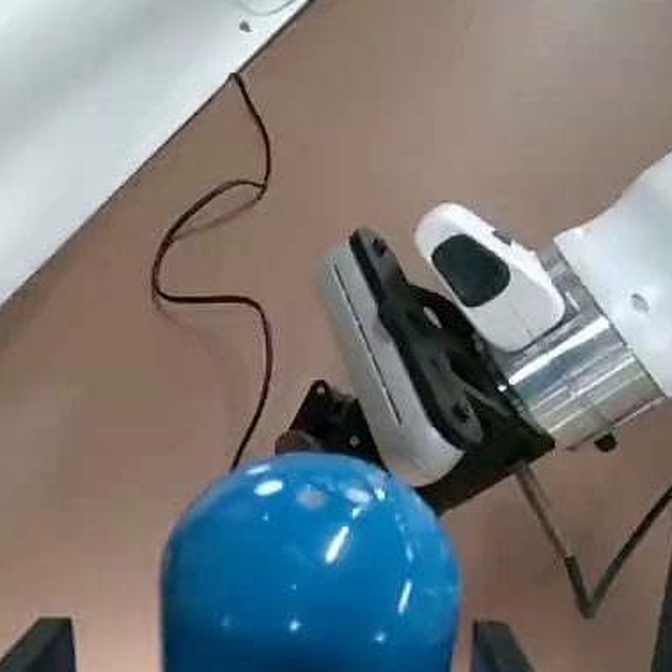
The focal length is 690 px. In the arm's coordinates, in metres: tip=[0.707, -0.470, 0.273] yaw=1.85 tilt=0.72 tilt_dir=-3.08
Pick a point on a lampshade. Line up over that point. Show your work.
Lampshade: pixel (311, 575)
Where the gripper would land: (277, 631)
Gap right in the image ≈ -0.002 m
Gap up in the image ≈ -0.006 m (measured in the arm's xy plane; from this camera angle, the point appears above the landing spot)
Image right, in the arm's axes = (cos(yaw), sin(yaw)) = (cos(1.85), sin(1.85)) = (-0.276, 0.961)
Image up, in the arm's axes = (-sin(yaw), cos(yaw)) = (-0.961, -0.276)
Move = gap right × image right + gap up × image up = -0.002 × (-0.276, 0.961) + (-0.006) × (-0.961, -0.276) = (0.006, 0.000) m
Target = tip + move = (0.707, -0.470) + (0.006, 0.000) = (0.713, -0.470) m
Distance to move = √(0.006² + 0.000²) = 0.006 m
Lined up before moving (within 0.02 m)? 0.006 < 0.02, so yes
